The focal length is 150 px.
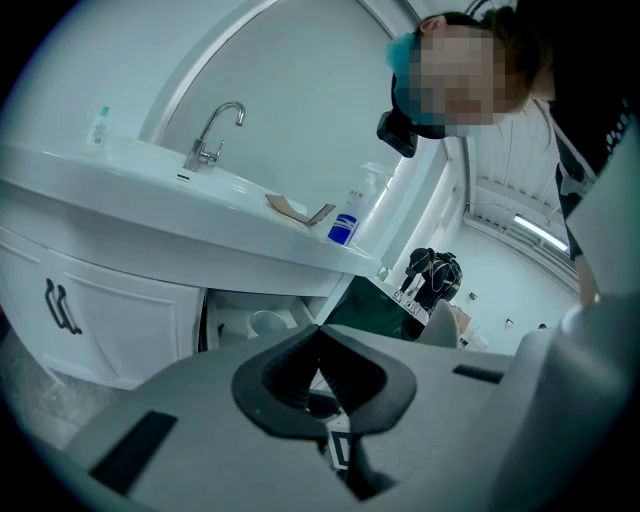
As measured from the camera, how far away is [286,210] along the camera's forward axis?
544 mm

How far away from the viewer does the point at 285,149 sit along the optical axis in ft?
2.501

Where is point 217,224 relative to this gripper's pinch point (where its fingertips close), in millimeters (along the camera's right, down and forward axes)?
(-130, -86, 45)

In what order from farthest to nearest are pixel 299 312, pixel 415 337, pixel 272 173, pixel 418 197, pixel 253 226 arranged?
pixel 418 197 > pixel 272 173 > pixel 415 337 > pixel 299 312 > pixel 253 226

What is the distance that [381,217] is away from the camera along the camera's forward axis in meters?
1.352

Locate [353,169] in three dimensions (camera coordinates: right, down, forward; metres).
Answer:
(0.249, -0.648, 1.071)

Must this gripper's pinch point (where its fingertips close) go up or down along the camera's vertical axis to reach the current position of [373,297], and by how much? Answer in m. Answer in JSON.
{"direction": "down", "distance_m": 0.177}

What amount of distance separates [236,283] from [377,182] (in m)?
0.389

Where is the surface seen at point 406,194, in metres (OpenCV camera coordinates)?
(0.806, -0.552, 1.266)

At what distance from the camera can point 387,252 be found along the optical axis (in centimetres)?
186.2

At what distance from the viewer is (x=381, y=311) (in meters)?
0.703

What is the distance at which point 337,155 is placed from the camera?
3.109ft

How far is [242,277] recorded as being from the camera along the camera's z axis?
9.43 inches

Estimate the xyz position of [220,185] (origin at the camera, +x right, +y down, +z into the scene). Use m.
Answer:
(-0.362, -0.241, 0.454)

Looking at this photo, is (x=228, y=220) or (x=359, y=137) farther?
(x=359, y=137)

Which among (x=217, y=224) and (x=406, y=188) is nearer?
(x=217, y=224)

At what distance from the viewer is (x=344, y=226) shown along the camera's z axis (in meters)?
0.358

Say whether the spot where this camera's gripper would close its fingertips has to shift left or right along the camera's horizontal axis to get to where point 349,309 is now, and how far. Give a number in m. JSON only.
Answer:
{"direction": "right", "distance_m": 0.146}

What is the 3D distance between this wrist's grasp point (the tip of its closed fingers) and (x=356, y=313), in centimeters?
73.7

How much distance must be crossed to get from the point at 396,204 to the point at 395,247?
2.643 ft

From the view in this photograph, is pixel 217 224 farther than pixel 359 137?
No

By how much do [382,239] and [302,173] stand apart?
0.926 m

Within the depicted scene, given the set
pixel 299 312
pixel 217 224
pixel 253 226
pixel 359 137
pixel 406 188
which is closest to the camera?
pixel 217 224

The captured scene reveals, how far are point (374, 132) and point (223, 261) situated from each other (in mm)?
1388

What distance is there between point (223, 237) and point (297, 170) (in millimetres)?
856

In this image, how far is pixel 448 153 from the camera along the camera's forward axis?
5.449 feet

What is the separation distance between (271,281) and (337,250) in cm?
13.8
